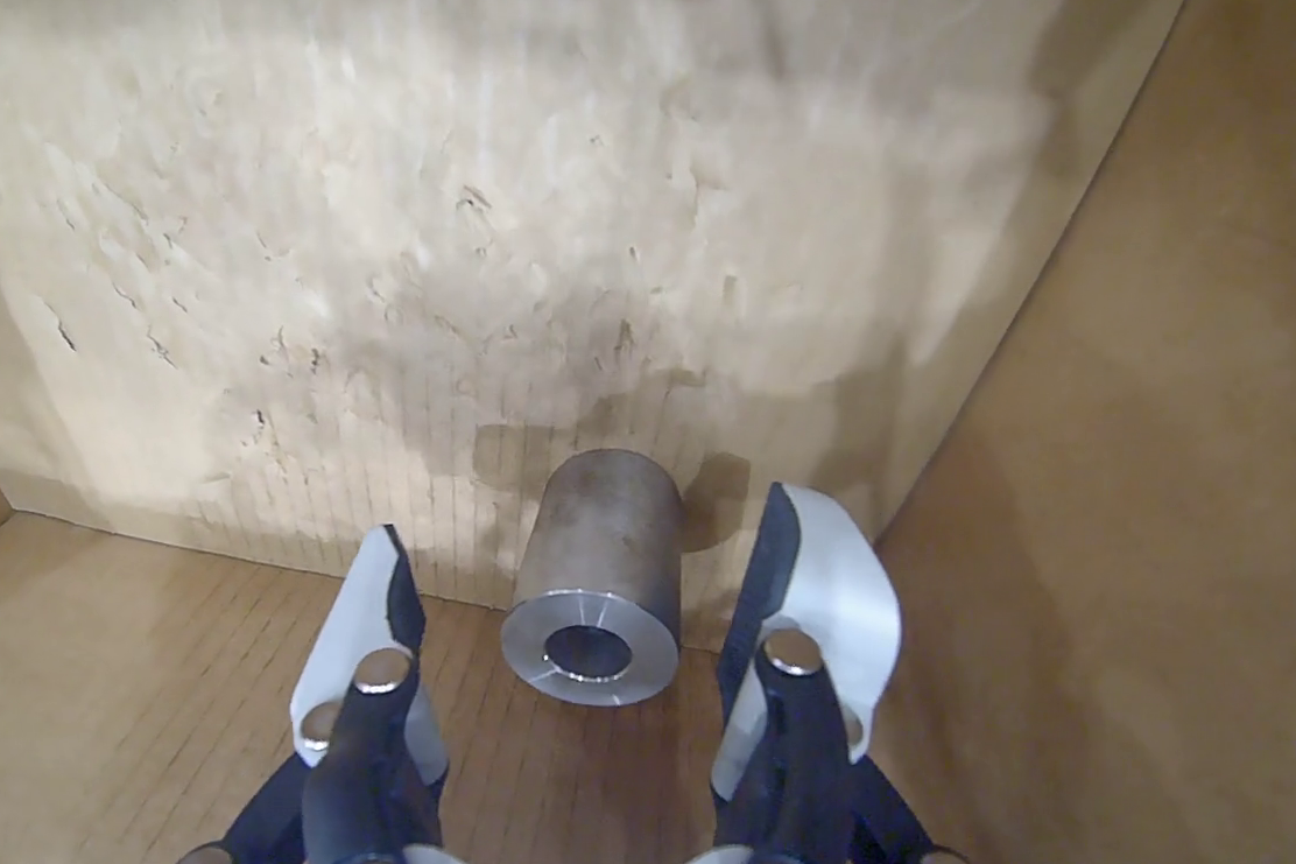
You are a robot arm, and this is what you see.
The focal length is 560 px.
| the hollow grey metal cylinder long side (cm) | 6.4 |
| gripper opening for the hollow grey metal cylinder (cm) | 3.7 |
